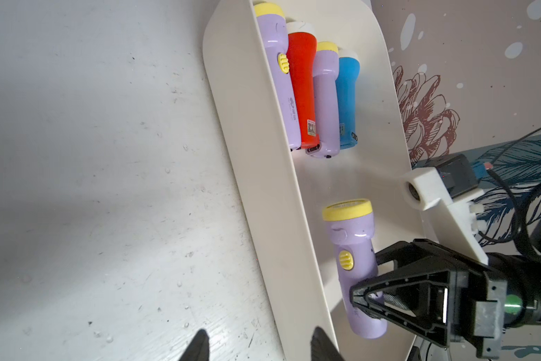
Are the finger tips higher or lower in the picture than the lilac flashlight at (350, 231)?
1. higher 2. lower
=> 2
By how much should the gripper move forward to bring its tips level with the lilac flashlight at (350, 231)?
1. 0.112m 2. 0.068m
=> 1
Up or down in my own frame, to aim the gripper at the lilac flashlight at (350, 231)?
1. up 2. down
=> 2
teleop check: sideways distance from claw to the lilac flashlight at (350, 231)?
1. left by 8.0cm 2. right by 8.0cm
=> 2
